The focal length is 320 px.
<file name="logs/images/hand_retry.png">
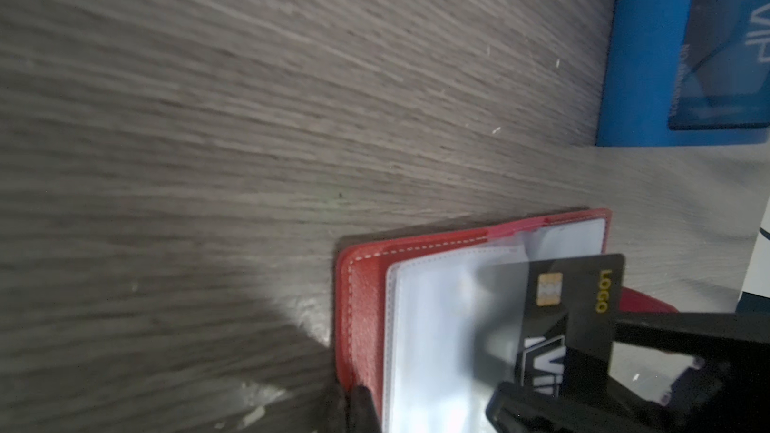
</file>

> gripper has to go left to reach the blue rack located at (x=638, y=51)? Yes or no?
no
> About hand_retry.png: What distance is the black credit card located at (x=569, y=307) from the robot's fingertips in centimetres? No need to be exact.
It's 9 cm.
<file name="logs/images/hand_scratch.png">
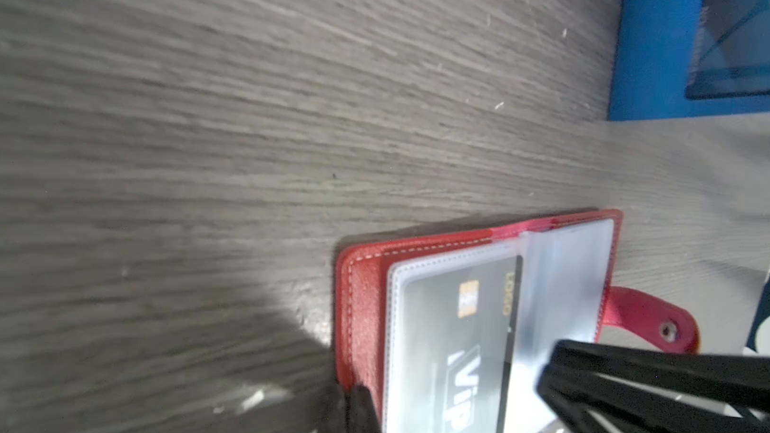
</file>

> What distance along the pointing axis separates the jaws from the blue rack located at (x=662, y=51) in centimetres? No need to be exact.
About 8 cm.
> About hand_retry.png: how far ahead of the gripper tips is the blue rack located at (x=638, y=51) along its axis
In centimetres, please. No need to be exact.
I'd say 9 cm.
